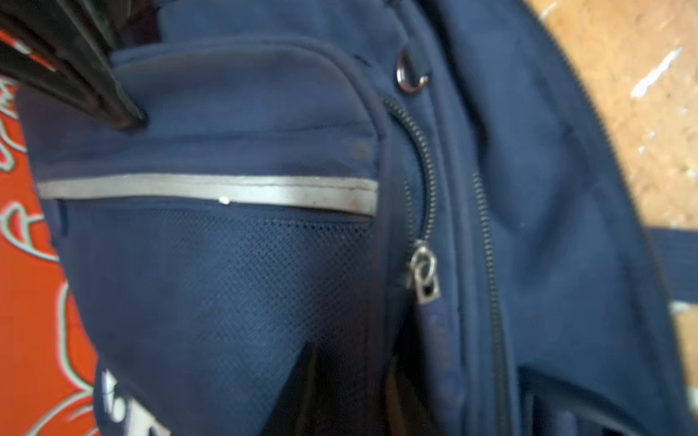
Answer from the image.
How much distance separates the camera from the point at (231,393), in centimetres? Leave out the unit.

10.2

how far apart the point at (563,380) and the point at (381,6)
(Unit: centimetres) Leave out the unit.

13.8

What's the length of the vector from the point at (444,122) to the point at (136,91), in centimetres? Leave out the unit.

12.0

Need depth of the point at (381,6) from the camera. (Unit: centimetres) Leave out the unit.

8.9

